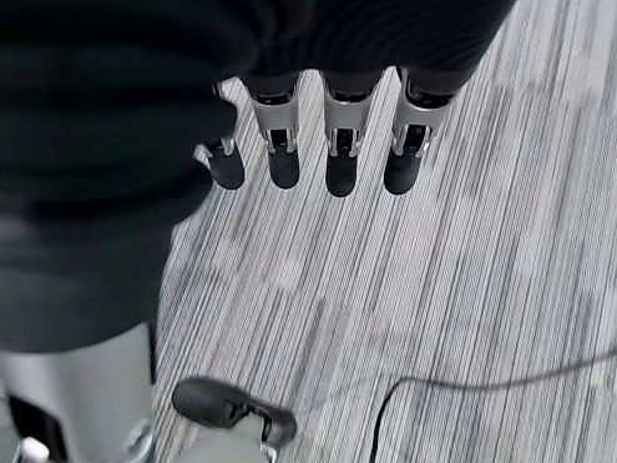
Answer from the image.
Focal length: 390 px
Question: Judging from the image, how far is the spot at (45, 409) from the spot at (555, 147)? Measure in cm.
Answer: 80.3 centimeters

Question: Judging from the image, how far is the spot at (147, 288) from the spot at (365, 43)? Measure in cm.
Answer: 5.8 centimeters

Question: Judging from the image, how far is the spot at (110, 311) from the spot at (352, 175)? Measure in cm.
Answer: 14.7 centimeters

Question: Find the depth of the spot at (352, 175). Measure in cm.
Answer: 19.1 centimeters

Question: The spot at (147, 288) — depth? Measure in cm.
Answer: 6.6 centimeters

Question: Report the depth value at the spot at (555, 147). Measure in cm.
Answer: 69.3 centimeters

